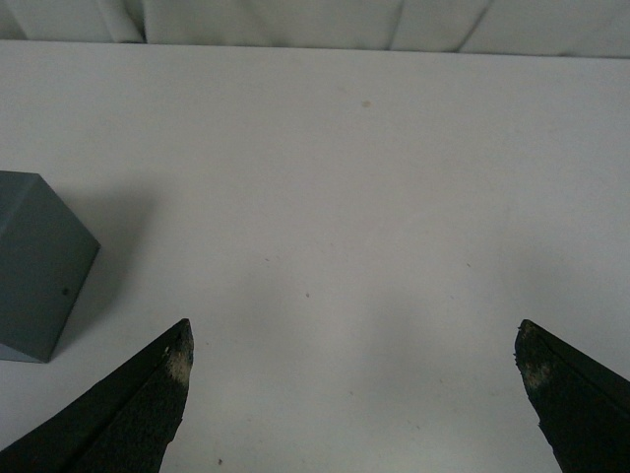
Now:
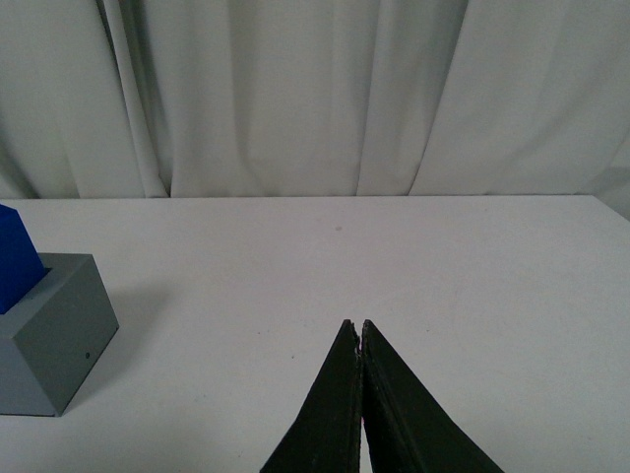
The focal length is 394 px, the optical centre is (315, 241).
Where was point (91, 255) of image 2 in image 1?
[38, 175]
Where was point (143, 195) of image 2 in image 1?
[110, 39]
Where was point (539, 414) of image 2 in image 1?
hidden
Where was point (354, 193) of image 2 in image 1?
[388, 46]
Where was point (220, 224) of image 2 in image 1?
[214, 89]
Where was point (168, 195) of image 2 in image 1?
[144, 40]
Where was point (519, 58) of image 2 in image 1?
out of view
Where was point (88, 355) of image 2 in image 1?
[65, 290]
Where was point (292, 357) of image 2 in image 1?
[307, 295]
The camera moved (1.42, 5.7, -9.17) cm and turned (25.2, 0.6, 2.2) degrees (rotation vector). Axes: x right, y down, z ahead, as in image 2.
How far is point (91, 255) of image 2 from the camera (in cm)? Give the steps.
Same point in image 1: (38, 175)
Lens distortion: small
Without the rotation = (38, 175) rotated by (-25.2, -0.6, -2.2) degrees = (24, 363)
Disparity in y = 363 - 255 = 108 px
Pixels from centre = 363 - 241 = 122 px
Depth = (focal length × move down - pixels from centre × move ahead) / disparity = (394 × 5.7 - 122 × (-9.17)) / 108 = (2245.8 - (-1118.74)) / 108 = 3364.54 / 108 = 31.2 cm
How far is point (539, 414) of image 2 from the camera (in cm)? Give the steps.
Same point in image 1: hidden, so can't triangulate
Depth ≈ 28.1 cm
